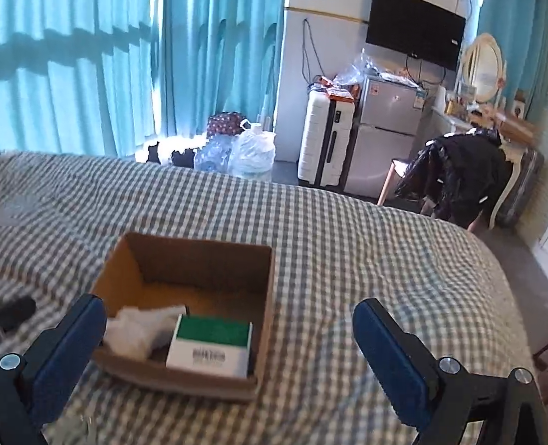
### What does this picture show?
It shows a room with an open brown box on a checkered cover, seen between two gripper fingers, with blue curtains, a suitcase and a small fridge behind.

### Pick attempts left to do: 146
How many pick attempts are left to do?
There are 146 pick attempts left to do.

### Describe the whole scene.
A checkered cover is spread across the foreground, with an open brown box on it holding a green and white box and something pale. Behind it are blue curtains, plastic bags on the floor, a white suitcase and a small fridge below a wall-mounted screen. To the right, something black is draped over a chair near a table with a mirror, and two dark gripper fingers show at the bottom of the view.

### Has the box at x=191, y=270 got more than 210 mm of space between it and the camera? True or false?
True.

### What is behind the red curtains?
The curtains are blue, not red.

